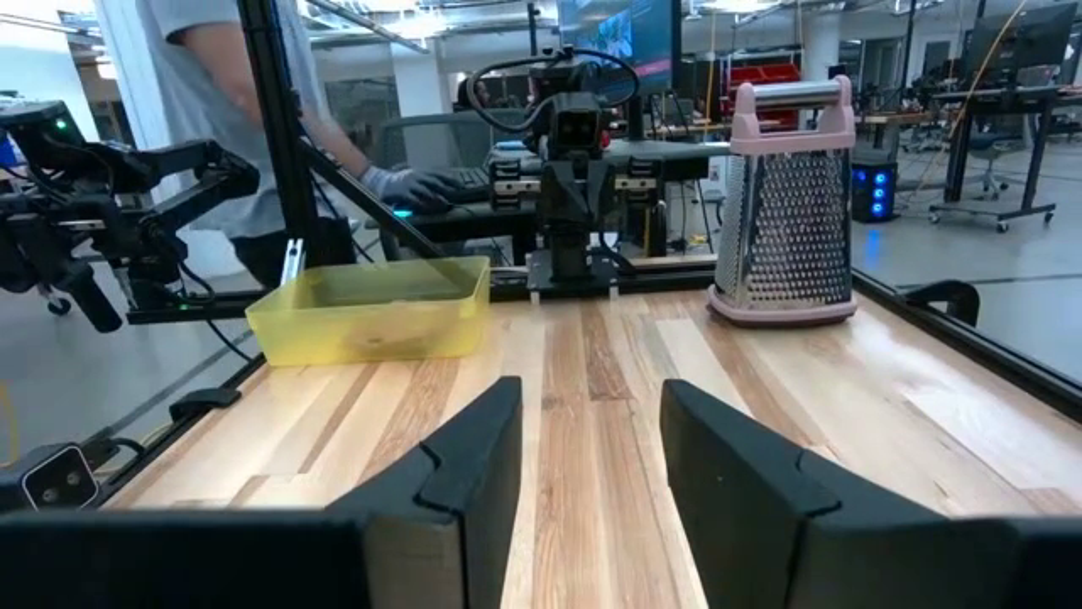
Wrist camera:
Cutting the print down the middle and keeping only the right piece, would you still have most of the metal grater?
yes
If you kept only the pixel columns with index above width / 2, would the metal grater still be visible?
yes
